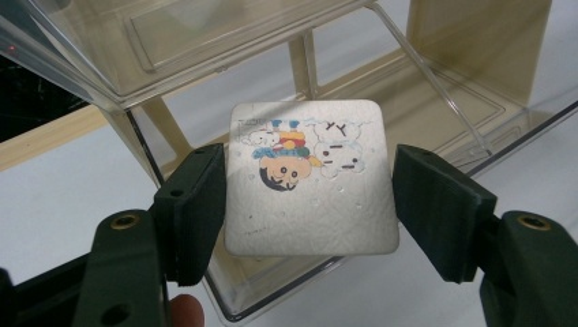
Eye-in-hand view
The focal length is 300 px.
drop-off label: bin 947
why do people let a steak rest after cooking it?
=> resting helps the meat hold on to its juices when you cut it.
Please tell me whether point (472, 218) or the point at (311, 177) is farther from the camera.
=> The point at (311, 177).
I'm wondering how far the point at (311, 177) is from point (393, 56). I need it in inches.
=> Around 10.5 inches.
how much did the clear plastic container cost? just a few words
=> can't tell from a photo
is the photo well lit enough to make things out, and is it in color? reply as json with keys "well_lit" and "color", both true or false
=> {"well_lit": true, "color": true}
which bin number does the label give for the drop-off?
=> the label says bin 947.
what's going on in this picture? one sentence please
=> a gripper with dark jaws is holding a pale square piece with a cartoon print on it, above a clear plastic container on a light surface.
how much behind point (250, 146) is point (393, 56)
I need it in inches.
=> Around 8.4 inches.
